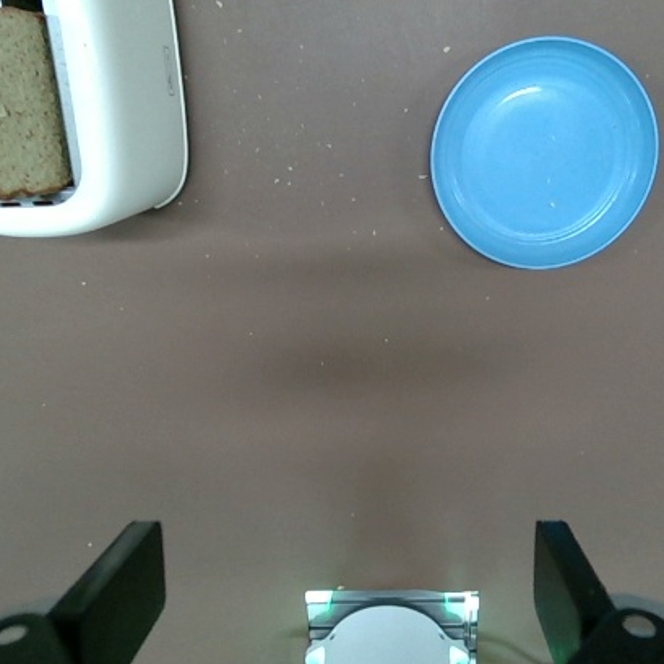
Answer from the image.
Question: For a 400 mm opening, is the blue plate at x=543, y=158 narrow enough? Return JSON.
Answer: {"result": true}

Question: Say the depth of the blue plate at x=543, y=158. In millimeters, please. Return JSON.
Answer: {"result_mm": 563}

